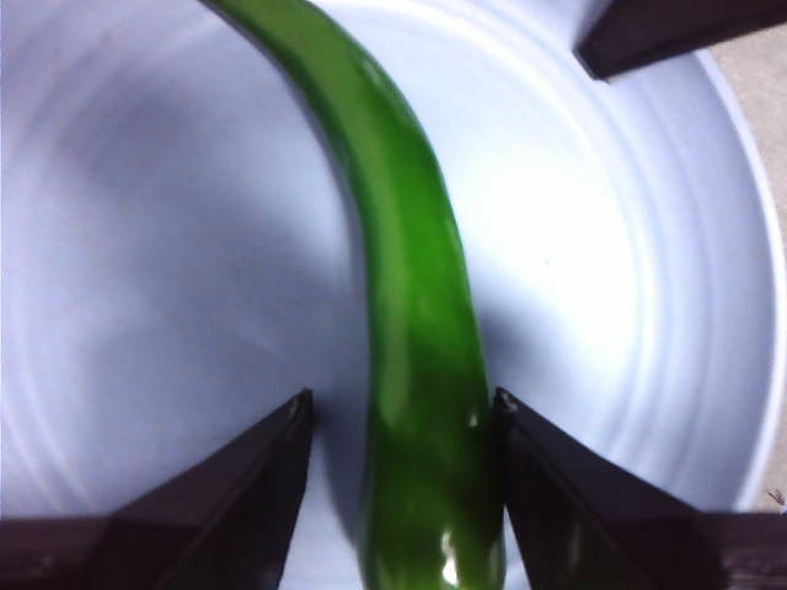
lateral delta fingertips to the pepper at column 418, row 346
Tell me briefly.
0.3 cm to the right, approximately.
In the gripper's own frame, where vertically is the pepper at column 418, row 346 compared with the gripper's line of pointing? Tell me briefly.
Nudge it 2.1 cm up.
